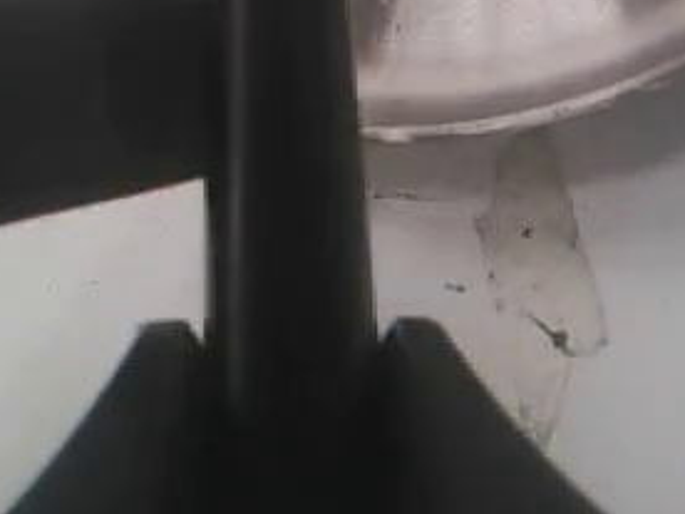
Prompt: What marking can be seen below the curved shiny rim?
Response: There is a translucent greyish, streak-like mark with darker edges and a few dark specks.

Prompt: Is pixel (192, 500) nearer to the point the photo was taken from than pixel (524, 184)?
Response: yep

Prompt: Estimate depth: the thin stain at (537, 249). Measure in centimetres. Reply in plain English.
Response: The thin stain at (537, 249) lies at roughly 25.4 cm from the camera.

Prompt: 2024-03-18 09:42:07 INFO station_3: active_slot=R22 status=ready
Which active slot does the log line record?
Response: The active slot is R22.

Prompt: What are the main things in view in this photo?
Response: A black upright bar, a dark shape at the left, two dark gripper fingers, a shiny curved-rimmed object and a pale, marked surface are in view.

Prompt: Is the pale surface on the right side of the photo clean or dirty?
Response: It is dirty.

